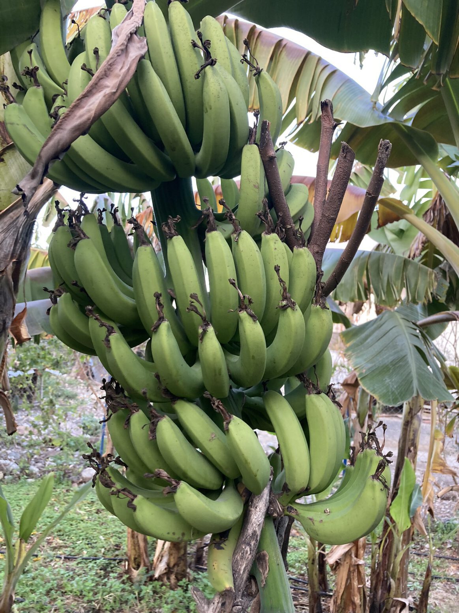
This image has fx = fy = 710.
[INFO] the green banana leaf @ (x=381, y=278) camera range: 2.5 meters
[INFO] the brown pruned stalk @ (x=361, y=218) z-depth: 1.2 meters
[INFO] the green banana leaf @ (x=381, y=278) to the brown pruned stalk @ (x=361, y=218) straight line: 1.4 meters
